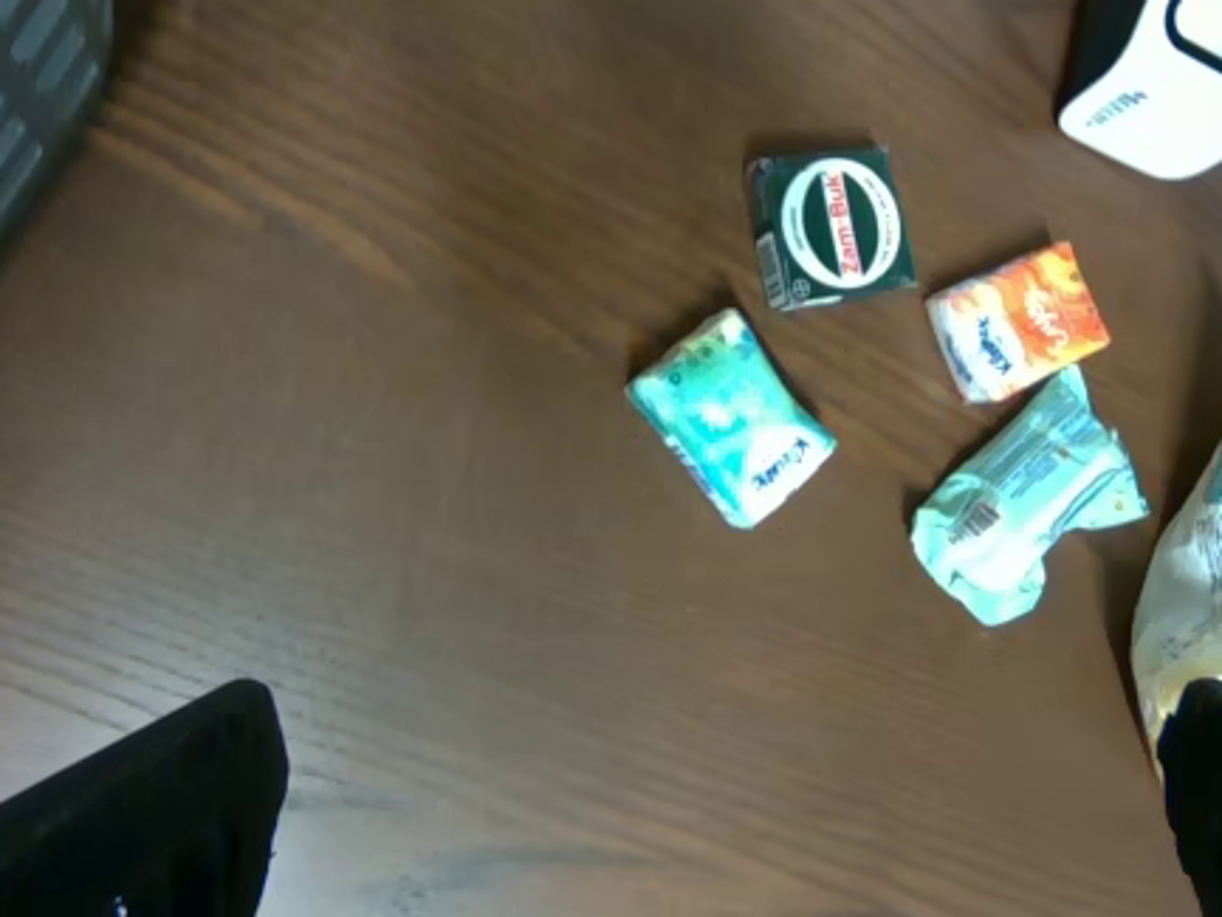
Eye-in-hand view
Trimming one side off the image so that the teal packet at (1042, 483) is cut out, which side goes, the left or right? Right.
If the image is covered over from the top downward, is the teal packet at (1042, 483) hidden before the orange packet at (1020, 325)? No.
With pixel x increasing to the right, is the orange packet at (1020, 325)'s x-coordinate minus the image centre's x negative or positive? Positive.
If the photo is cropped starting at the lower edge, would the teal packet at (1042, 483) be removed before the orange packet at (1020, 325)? Yes.
